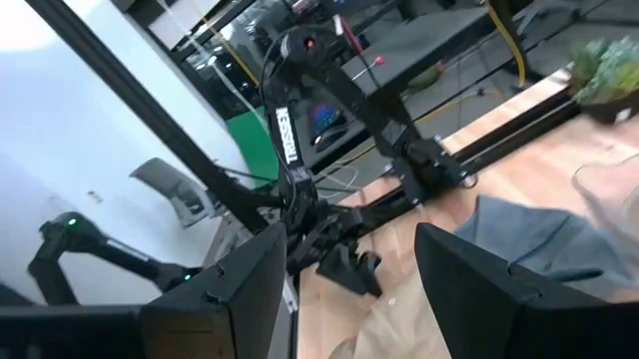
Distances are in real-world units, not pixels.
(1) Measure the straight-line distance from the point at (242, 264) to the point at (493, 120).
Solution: 811 mm
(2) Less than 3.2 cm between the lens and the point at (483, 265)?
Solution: no
